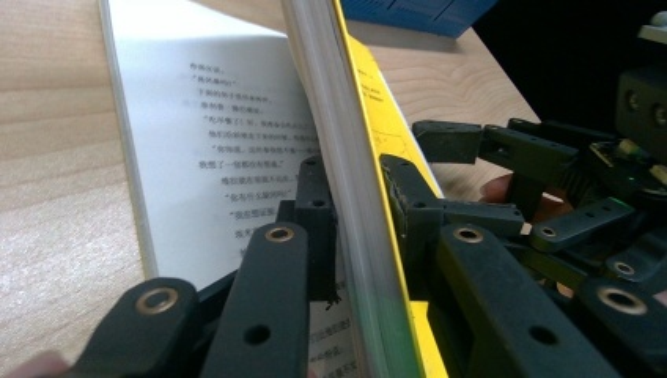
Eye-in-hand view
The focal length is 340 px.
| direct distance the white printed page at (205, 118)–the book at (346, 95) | 7 centimetres |
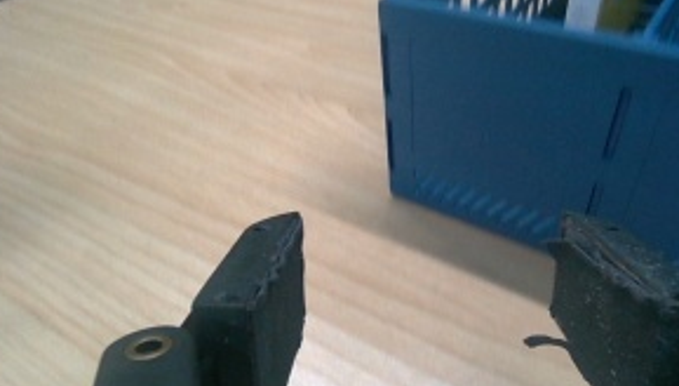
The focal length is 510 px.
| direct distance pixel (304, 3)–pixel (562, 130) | 31 centimetres |
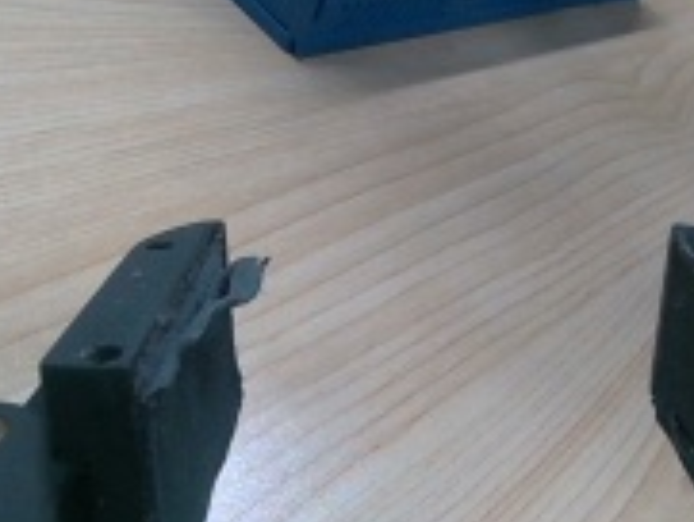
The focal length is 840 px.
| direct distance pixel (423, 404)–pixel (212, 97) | 12 centimetres |
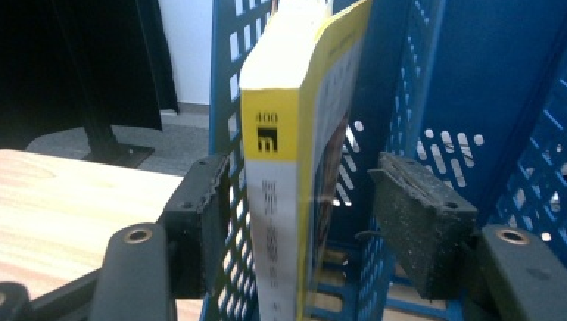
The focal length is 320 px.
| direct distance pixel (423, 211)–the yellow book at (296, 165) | 3 centimetres |
